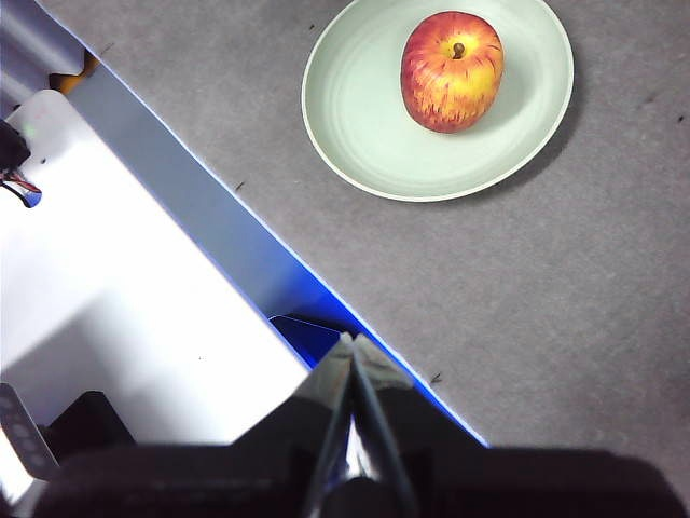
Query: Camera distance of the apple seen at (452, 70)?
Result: 31.1 cm.
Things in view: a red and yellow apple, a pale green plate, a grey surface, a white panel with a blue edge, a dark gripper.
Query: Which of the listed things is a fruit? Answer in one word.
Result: Apple
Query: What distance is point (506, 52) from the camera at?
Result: 38.3 cm.
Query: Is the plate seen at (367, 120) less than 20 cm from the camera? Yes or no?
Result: No.
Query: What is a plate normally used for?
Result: A plate is normally used for holding or serving food.
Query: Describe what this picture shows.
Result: A red and yellow apple sits on a pale green plate on a grey surface, beside a white area with a blue edge, with a dark gripper at the bottom of the view.
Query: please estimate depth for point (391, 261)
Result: 35.6 cm.
